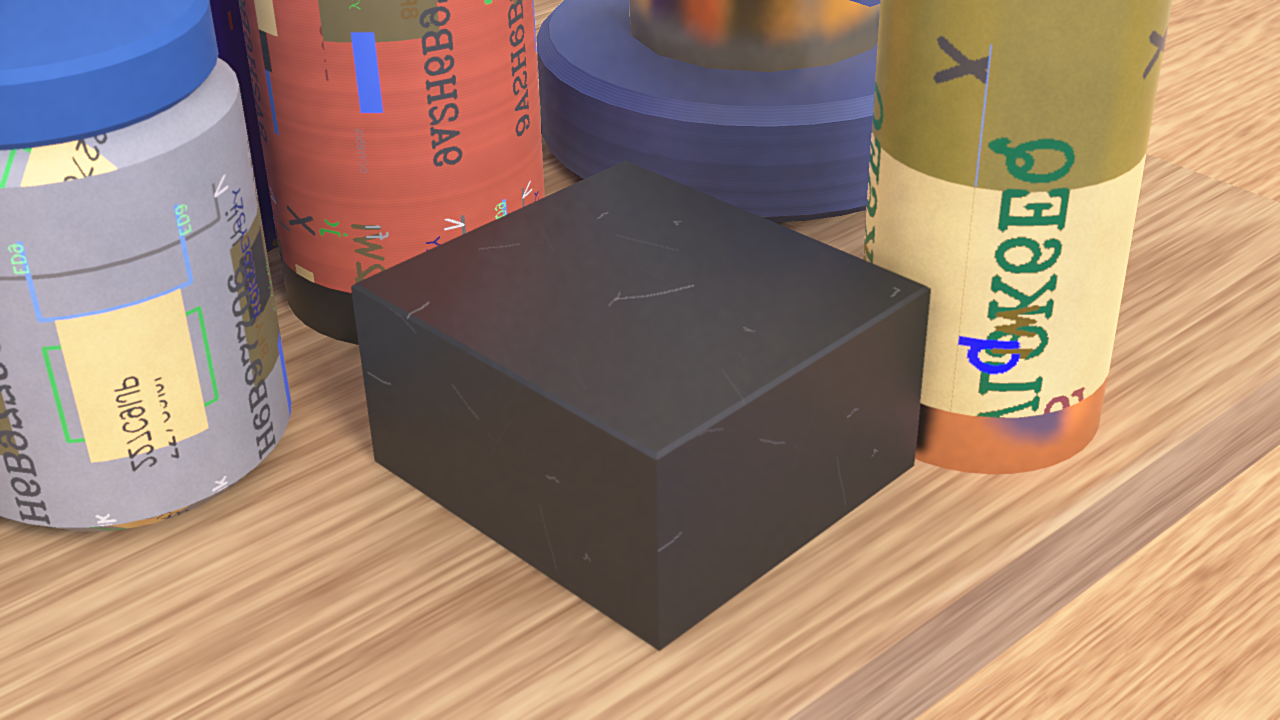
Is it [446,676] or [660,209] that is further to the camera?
[660,209]

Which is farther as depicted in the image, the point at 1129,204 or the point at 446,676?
the point at 1129,204

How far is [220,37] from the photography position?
1.290ft

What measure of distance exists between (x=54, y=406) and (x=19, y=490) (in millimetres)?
25

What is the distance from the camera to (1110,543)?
13.76 inches

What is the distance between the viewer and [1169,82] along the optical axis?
7.292 ft

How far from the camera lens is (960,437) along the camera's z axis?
33.7cm

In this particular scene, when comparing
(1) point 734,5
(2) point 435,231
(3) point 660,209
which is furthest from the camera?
(1) point 734,5

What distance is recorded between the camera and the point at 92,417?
308 millimetres

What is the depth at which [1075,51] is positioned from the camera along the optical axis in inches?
11.37

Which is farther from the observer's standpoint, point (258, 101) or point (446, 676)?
point (258, 101)

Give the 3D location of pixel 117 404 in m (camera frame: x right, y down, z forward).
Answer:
(-0.102, 0.009, 0.308)

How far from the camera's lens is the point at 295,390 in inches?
14.70

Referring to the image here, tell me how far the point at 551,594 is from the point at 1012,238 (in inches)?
4.51

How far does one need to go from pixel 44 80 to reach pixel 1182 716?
3.653 ft

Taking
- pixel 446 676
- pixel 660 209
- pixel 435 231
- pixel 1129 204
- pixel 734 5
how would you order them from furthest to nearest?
pixel 734 5 → pixel 435 231 → pixel 660 209 → pixel 1129 204 → pixel 446 676

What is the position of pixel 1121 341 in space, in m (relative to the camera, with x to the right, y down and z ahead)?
(0.117, -0.005, 0.385)

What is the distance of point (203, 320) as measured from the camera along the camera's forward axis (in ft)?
1.023

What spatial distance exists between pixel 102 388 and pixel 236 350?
0.029 metres

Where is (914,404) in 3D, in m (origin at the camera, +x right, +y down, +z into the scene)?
(0.058, 0.009, 0.332)

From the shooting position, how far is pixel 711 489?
28.8 centimetres

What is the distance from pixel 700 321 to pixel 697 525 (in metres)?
0.042

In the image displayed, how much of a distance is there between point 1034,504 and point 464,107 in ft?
0.505
